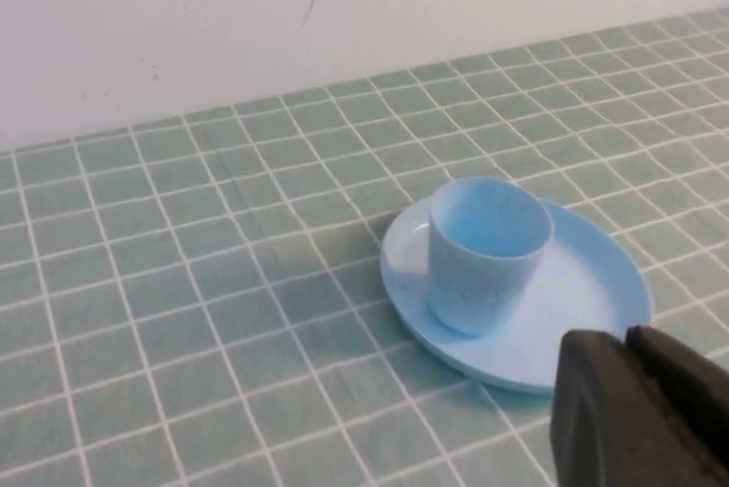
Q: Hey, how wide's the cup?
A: I'd say 2.6 inches.
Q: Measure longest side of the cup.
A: I make the cup about 3.9 inches.
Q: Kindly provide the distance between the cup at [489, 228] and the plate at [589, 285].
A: They're about 3.6 inches apart.
